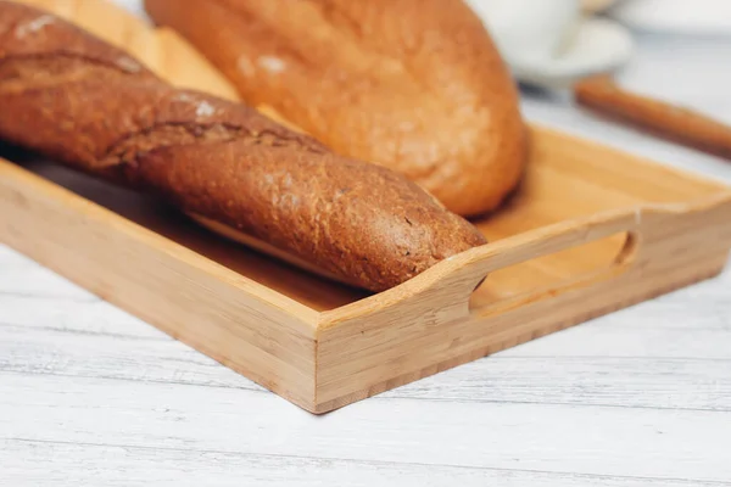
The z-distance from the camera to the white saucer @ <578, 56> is 1.58 m.
